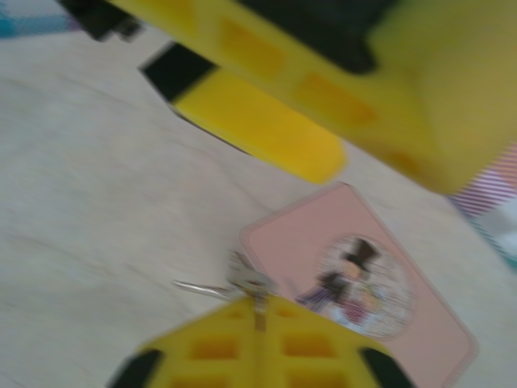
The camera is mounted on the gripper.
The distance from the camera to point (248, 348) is 6.4 cm.
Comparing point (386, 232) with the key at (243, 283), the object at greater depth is point (386, 232).
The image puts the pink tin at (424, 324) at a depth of 34.5 cm.
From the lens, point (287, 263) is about 34.0 cm away.
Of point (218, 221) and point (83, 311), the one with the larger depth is point (218, 221).
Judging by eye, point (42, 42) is 51.7 cm from the camera.
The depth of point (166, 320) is 35.8 cm.
